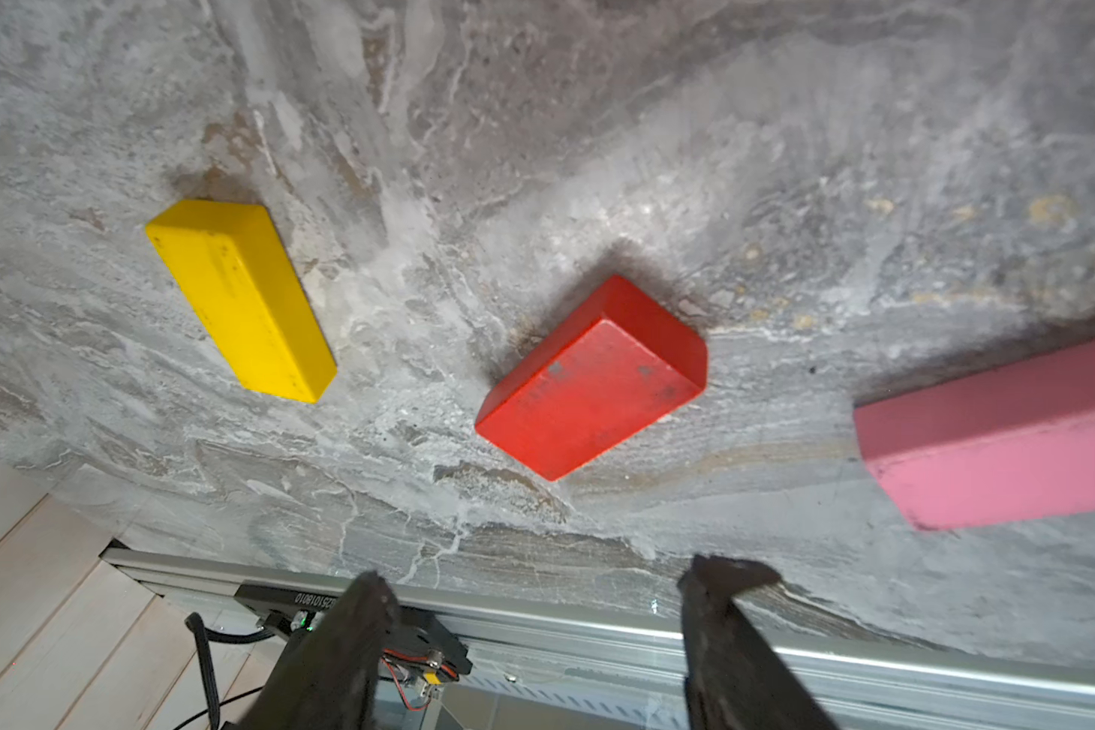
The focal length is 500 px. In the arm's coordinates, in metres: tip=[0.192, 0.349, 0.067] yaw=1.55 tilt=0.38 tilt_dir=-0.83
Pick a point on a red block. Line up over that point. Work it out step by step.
Red block: pixel (592, 377)
Going straight down, the gripper lands at: (587, 420)
Error right in the image ≈ 0.000 m
Error up in the image ≈ 0.015 m
Image right, in the arm's axes = (cos(yaw), sin(yaw)) = (cos(1.55), sin(1.55)) = (0.021, 1.000)
Image up, in the arm's axes = (-sin(yaw), cos(yaw)) = (-1.000, 0.021)
Move = error right × image right + error up × image up = 0.000 × (0.021, 1.000) + 0.015 × (-1.000, 0.021) = (-0.015, 0.000) m
Target = tip + move = (0.192, 0.349) + (-0.015, 0.000) = (0.177, 0.349) m
Length of the move = √((-0.015)² + 0.000²) = 0.015 m
Lined up before moving (within 0.02 m)? 0.015 < 0.02, so yes
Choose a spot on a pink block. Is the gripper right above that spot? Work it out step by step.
Pink block: pixel (1075, 417)
Going straight down, the gripper lands at: (587, 420)
Error right in the image ≈ 0.084 m
Error up in the image ≈ 0.030 m
Image right, in the arm's axes = (cos(yaw), sin(yaw)) = (cos(1.55), sin(1.55)) = (0.021, 1.000)
Image up, in the arm's axes = (-sin(yaw), cos(yaw)) = (-1.000, 0.021)
Move = error right × image right + error up × image up = 0.084 × (0.021, 1.000) + 0.030 × (-1.000, 0.021) = (-0.028, 0.085) m
Target = tip + move = (0.192, 0.349) + (-0.028, 0.085) = (0.164, 0.434) m
Length of the move = √((-0.028)² + 0.085²) = 0.089 m
Lined up (within 0.02 m)? 0.089 ≥ 0.02, so no
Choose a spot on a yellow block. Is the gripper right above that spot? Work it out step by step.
Yellow block: pixel (242, 300)
Going straight down, the gripper lands at: (587, 420)
Error right in the image ≈ -0.093 m
Error up in the image ≈ 0.016 m
Image right, in the arm's axes = (cos(yaw), sin(yaw)) = (cos(1.55), sin(1.55)) = (0.021, 1.000)
Image up, in the arm's axes = (-sin(yaw), cos(yaw)) = (-1.000, 0.021)
Move = error right × image right + error up × image up = -0.093 × (0.021, 1.000) + 0.016 × (-1.000, 0.021) = (-0.018, -0.093) m
Target = tip + move = (0.192, 0.349) + (-0.018, -0.093) = (0.174, 0.256) m
Length of the move = √((-0.018)² + (-0.093)²) = 0.095 m
Lined up (within 0.02 m)? 0.095 ≥ 0.02, so no
